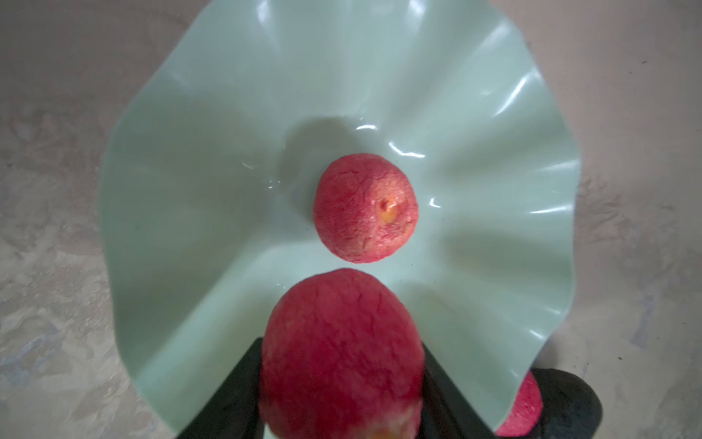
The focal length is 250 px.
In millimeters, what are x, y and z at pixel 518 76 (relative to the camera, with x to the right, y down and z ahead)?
(96, -67, 130)

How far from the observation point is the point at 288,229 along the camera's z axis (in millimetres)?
158

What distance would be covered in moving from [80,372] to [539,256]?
27.7 cm

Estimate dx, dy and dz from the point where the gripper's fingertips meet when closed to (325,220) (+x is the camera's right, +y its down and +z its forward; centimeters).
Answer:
(-0.6, -4.7, 3.5)

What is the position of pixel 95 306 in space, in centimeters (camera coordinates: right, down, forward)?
(-13.8, 5.1, 14.0)

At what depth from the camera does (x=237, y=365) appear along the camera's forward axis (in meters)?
0.078

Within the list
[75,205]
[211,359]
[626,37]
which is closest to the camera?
[211,359]

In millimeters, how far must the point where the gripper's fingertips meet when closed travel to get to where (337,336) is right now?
33

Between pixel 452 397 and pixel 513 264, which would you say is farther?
pixel 513 264

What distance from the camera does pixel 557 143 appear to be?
0.133 m

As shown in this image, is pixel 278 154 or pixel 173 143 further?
pixel 278 154

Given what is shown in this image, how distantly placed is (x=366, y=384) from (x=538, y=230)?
0.150 m

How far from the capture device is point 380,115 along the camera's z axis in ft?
0.518

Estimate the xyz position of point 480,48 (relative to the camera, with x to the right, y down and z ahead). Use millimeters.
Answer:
(72, -77, 123)

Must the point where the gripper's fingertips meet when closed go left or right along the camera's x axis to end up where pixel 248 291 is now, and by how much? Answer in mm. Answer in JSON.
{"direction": "left", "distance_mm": 49}

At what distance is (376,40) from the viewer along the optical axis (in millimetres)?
121

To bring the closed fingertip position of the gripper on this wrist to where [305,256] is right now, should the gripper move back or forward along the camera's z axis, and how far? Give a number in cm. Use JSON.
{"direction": "forward", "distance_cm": 6.9}

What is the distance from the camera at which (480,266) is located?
0.166 m

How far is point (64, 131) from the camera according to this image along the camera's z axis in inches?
5.15

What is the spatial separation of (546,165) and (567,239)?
4.4 cm

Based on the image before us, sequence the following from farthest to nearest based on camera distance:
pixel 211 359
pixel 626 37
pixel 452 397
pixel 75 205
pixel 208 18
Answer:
pixel 626 37 → pixel 75 205 → pixel 211 359 → pixel 208 18 → pixel 452 397

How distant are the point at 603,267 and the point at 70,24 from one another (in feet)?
1.450

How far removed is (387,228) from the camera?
121 mm

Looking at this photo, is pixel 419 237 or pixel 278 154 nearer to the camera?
pixel 278 154

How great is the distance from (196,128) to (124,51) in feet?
0.273

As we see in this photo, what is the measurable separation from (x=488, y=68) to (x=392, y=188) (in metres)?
0.080

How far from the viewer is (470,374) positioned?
0.477ft
